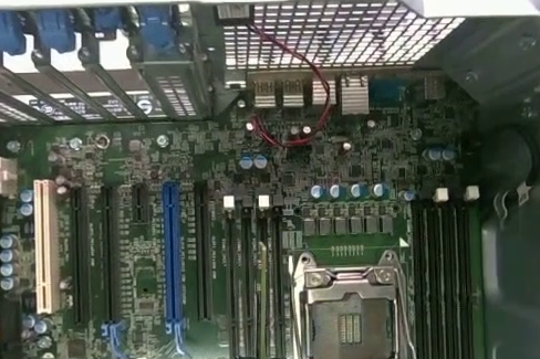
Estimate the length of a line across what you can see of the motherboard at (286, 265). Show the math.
True span ~ 31.8 cm
Edges: (1, 276), (478, 258)
Span in pixels = sqrt((478 - 1)**2 + (276 - 258)**2) = 477 px
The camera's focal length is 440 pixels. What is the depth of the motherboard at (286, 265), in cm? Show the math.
Depth = focal length * true span / span in pixels = 440 * 31.8 / 477 = 29.3 cm
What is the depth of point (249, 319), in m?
0.289
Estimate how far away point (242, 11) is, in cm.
15.6
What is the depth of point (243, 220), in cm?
28.9
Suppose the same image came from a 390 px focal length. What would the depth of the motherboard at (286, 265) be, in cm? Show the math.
Depth = focal length * true span / span in pixels = 390 * 31.8 / 477 = 26.0 cm
